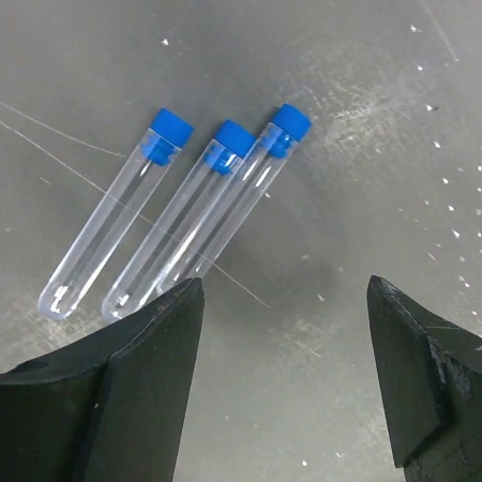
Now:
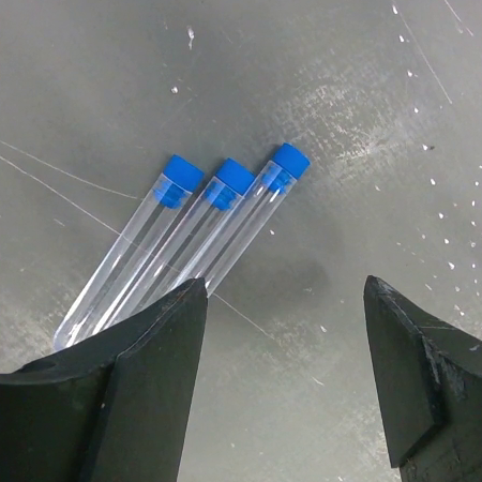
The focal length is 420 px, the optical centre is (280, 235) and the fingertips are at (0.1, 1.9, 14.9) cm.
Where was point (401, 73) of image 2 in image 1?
[404, 28]
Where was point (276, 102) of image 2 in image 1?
[272, 57]
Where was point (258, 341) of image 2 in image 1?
[254, 310]
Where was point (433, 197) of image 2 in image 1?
[437, 161]
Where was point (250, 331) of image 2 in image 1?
[246, 300]
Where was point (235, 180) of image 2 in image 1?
[234, 143]
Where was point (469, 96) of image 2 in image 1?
[476, 54]
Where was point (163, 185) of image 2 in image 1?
[150, 140]
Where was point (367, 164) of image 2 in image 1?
[368, 125]
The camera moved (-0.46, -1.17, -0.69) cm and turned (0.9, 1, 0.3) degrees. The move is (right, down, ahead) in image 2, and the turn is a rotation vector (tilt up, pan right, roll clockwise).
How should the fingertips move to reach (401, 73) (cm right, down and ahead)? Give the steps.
Match in image 1: (404, 28)
Lens distortion: small
Without the rotation = (404, 28) rotated by (-0.9, -1, -0.3) degrees = (394, 37)
Parallax in y = 37 - 73 = -36 px
Pixels from centre = 37 - 235 = -198 px
Depth = (focal length × move down - pixels from centre × move ahead) / parallax = (420 × (-1.17) - (-198) × (-0.69)) / (-36) = (-491.4 - 136.62) / (-36) = -628.02 / (-36) = 17.4 cm
Right of the camera = (x - centre x) × depth / focal length = (401 - 280) × 17.4 / 420 = 5.0 cm
Down from the camera = (y - centre y) × depth / focal length = (73 - 235) × 17.4 / 420 = -6.7 cm
From the fingertips = (right, down, depth) - fingertips = (5.0, -6.7, 17.4) - (0.1, 1.9, 14.9) = (4.9, -8.6, 2.5) cm
Between the fingers? no
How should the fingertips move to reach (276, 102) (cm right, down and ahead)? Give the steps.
Match in image 1: (272, 57)
Lens distortion: small
Without the rotation = (272, 57) rotated by (-0.9, -1, -0.3) degrees = (264, 65)
Parallax in y = 65 - 102 = -37 px
Pixels from centre = 65 - 235 = -170 px
Depth = (focal length × move down - pixels from centre × move ahead) / parallax = (420 × (-1.17) - (-170) × (-0.69)) / (-37) = (-491.4 - 117.3) / (-37) = -608.7 / (-37) = 16.5 cm
Right of the camera = (x - centre x) × depth / focal length = (276 - 280) × 16.5 / 420 = -0.2 cm
Down from the camera = (y - centre y) × depth / focal length = (102 - 235) × 16.5 / 420 = -5.2 cm
From the fingertips = (right, down, depth) - fingertips = (-0.2, -5.2, 16.5) - (0.1, 1.9, 14.9) = (-0.3, -7.1, 1.6) cm
Between the fingers? no
